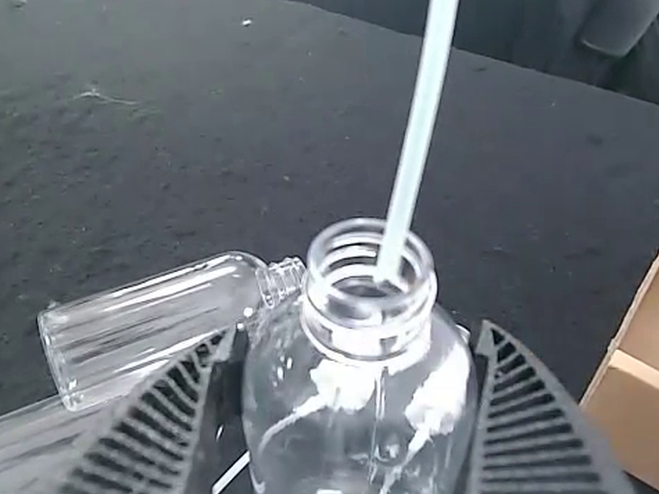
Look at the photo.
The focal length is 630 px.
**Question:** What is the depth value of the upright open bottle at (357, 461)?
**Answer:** around 111 millimetres

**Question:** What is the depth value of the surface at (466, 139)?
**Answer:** around 373 millimetres

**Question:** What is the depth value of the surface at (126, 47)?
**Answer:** around 430 millimetres

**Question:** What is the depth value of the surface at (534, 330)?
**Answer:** around 282 millimetres

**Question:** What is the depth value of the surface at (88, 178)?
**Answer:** around 341 millimetres

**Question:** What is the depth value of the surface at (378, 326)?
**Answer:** around 101 millimetres

